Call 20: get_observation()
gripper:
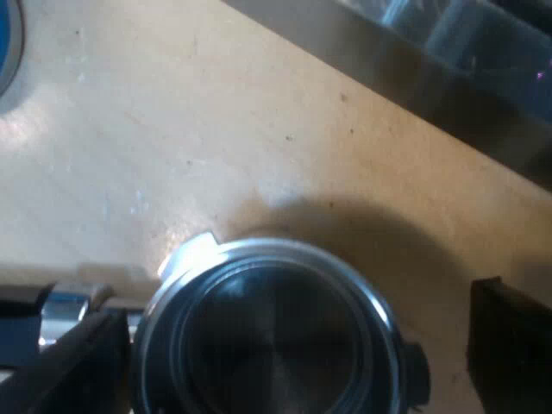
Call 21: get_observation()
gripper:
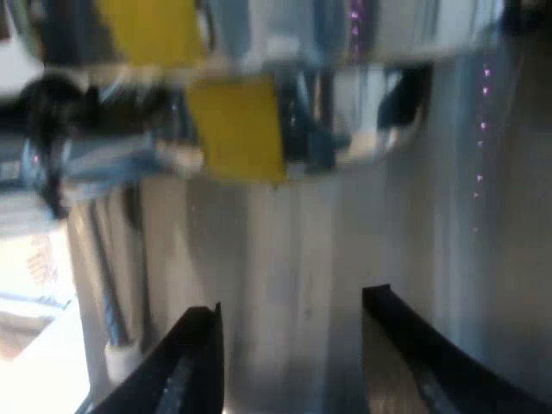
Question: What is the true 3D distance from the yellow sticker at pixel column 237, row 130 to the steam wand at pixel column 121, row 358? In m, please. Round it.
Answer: 0.14

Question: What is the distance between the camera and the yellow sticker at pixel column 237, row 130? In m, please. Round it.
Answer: 0.09

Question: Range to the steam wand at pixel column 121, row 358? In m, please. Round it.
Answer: 0.20

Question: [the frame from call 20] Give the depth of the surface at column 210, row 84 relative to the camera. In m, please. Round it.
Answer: 0.14

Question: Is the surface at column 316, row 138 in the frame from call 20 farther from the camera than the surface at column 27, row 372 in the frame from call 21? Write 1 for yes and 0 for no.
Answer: 0

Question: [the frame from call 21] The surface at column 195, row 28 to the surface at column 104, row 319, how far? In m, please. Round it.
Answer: 0.17

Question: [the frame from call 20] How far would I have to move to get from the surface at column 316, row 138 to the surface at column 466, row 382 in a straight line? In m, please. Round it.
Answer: 0.08

